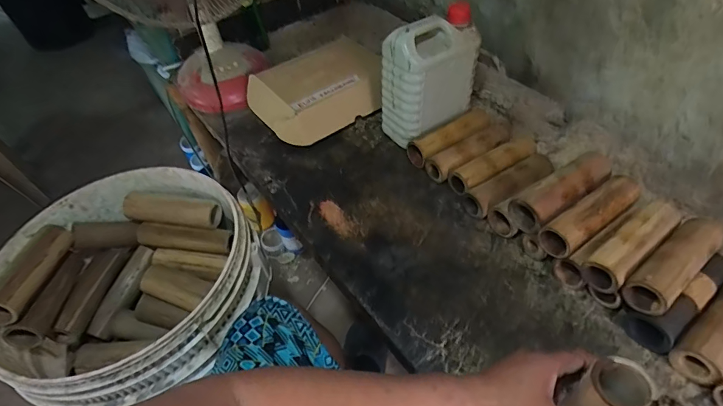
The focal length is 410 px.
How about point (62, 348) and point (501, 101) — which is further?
point (501, 101)

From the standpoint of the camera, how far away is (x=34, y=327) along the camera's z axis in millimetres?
642

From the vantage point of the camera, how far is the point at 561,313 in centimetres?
58.9

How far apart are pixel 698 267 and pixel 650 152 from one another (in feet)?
1.222

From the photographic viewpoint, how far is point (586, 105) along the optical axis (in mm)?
901

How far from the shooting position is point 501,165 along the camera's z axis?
2.409 ft

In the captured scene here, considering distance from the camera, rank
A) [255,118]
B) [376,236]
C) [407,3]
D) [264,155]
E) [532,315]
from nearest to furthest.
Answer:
1. [532,315]
2. [376,236]
3. [264,155]
4. [255,118]
5. [407,3]

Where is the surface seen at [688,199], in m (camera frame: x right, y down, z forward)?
(0.599, -0.007, 0.748)

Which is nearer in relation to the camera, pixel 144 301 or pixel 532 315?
pixel 532 315

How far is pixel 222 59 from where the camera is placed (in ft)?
3.048

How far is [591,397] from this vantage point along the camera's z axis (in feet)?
1.206

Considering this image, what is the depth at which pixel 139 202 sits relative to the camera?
2.510 feet

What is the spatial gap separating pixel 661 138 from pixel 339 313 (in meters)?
0.860

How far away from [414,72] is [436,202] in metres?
0.232

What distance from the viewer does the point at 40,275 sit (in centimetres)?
65.2

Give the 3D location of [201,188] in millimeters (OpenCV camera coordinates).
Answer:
(-310, -28, 790)

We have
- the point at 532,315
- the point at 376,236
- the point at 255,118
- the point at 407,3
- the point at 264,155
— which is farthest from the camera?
the point at 407,3

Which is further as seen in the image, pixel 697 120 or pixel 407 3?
pixel 407 3

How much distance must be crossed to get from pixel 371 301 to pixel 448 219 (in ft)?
0.686

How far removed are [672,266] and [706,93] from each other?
1.341 ft

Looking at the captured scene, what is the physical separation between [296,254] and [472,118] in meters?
0.747

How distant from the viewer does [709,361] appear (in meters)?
0.486

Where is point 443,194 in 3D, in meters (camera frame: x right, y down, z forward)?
(0.151, -0.015, 0.754)
